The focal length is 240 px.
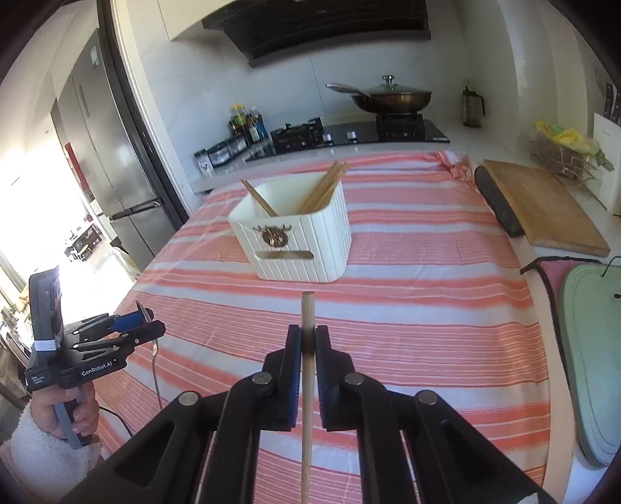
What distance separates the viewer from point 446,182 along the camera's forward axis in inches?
19.60

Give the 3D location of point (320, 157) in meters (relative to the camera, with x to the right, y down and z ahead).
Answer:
(0.042, -0.338, 0.672)

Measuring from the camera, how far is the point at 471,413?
0.17 meters

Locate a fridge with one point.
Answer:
(113, 163)

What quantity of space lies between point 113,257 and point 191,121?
3.43 metres

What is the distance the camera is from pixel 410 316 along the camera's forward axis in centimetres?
28.6

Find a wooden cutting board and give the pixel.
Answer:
[540,206]

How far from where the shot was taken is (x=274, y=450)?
0.20 metres

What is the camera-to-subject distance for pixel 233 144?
0.98m

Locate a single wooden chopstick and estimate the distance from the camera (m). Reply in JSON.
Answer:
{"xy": [307, 407], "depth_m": 0.112}

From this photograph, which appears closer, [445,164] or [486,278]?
[486,278]

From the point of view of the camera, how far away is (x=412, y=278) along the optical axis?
0.33 meters

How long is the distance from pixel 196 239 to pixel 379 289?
1.637 feet

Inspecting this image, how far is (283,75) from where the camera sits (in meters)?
0.93

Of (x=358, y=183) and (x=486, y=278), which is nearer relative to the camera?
(x=486, y=278)

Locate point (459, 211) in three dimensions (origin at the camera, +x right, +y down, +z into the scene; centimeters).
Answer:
(31.3, -11.6, 40.5)

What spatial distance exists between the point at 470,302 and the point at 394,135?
674 mm

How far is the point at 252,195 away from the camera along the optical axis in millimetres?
399

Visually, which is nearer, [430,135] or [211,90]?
[430,135]

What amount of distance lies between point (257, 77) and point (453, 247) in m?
1.28

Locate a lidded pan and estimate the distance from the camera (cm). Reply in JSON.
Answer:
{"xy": [388, 97], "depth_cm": 60.5}

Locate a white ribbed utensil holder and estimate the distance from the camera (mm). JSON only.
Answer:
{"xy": [299, 240], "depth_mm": 323}

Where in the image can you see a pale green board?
(590, 349)
